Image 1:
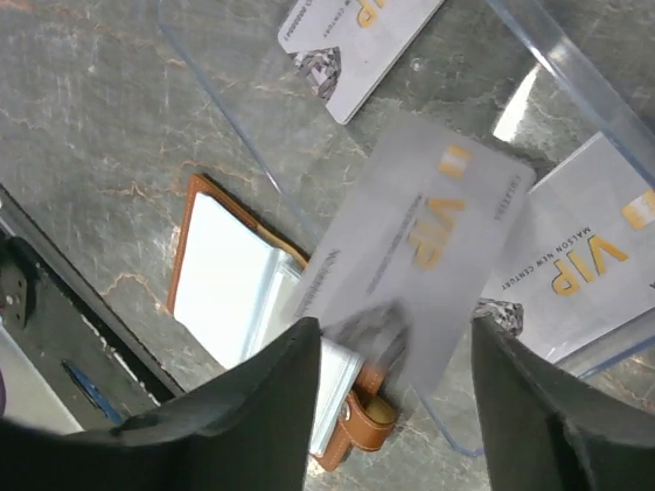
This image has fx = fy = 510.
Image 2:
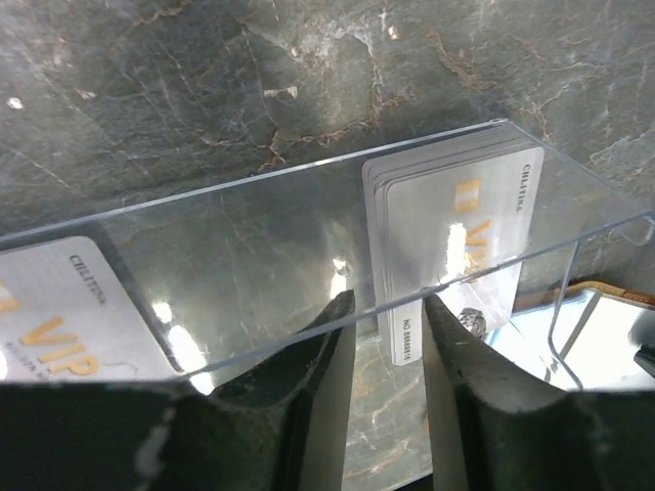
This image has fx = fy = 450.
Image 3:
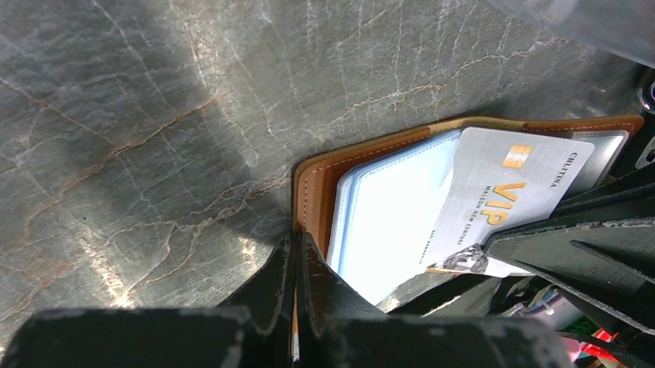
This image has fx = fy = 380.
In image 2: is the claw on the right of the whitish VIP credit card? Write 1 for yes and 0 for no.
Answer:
1
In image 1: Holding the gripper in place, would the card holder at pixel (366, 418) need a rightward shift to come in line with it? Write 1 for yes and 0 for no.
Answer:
1
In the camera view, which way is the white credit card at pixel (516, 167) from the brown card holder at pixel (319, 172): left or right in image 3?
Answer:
right
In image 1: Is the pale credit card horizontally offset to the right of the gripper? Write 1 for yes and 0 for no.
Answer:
0
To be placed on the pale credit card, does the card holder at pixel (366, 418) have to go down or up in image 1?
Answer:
up
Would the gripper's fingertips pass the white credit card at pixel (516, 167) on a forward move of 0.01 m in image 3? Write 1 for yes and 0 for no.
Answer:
0
